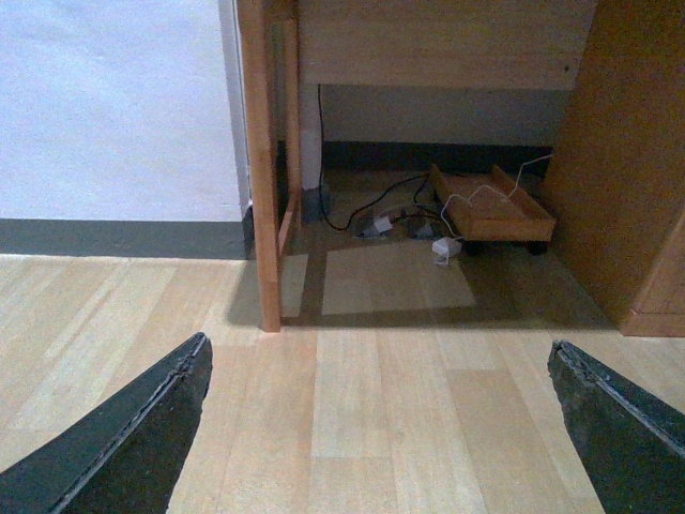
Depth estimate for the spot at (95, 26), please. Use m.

0.870 m

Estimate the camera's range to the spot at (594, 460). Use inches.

3.3 in

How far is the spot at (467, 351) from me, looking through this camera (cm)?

85.1 cm

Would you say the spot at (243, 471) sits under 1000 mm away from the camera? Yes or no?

yes

